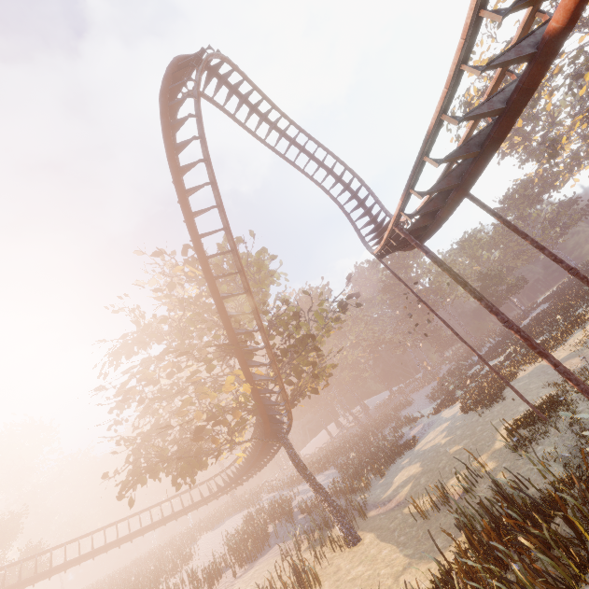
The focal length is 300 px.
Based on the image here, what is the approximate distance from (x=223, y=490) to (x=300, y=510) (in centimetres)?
744

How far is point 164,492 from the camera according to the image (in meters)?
69.7

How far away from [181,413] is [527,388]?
21079 mm

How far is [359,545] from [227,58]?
2499 cm

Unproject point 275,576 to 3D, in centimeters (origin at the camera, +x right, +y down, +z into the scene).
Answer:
(-103, 1514, 1597)

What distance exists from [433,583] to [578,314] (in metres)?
25.5

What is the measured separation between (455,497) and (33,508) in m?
69.1

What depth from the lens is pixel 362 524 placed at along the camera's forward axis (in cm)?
1707

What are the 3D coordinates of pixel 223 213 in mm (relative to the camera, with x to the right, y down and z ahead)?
(-2845, -3237, 11904)

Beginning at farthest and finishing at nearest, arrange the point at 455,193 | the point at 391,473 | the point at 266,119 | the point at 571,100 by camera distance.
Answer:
the point at 571,100 → the point at 391,473 → the point at 266,119 → the point at 455,193

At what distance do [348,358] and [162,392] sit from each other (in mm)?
51097

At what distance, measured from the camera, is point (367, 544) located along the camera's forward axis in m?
14.5

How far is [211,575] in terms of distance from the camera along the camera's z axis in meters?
19.7

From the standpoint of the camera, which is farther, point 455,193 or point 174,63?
point 174,63

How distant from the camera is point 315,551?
15172mm

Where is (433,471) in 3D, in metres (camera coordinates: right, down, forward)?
(8.27, 10.58, 17.81)

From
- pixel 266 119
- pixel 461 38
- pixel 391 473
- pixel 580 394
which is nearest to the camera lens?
pixel 461 38

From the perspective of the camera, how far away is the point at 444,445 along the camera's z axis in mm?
20374

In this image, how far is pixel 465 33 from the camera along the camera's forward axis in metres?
4.67

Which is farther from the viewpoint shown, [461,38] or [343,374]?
[343,374]

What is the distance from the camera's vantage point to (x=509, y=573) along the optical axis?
25.8 feet

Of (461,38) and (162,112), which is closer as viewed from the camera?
(461,38)

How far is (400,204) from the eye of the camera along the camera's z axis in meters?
7.99
